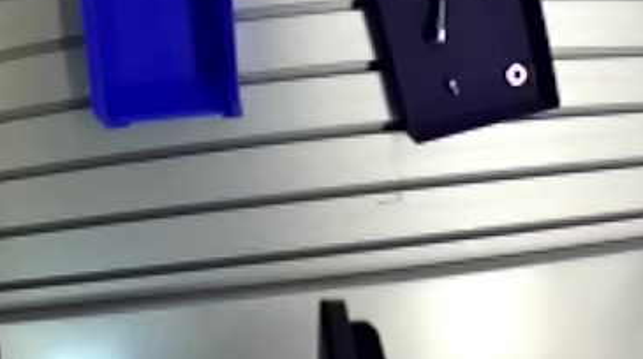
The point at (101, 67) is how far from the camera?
44.2 centimeters

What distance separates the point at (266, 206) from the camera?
55.1 centimeters

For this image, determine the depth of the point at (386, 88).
53.2 centimeters

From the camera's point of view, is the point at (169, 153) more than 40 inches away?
no

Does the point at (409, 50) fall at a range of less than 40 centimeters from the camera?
no

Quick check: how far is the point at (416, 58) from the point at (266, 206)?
17.0 centimeters

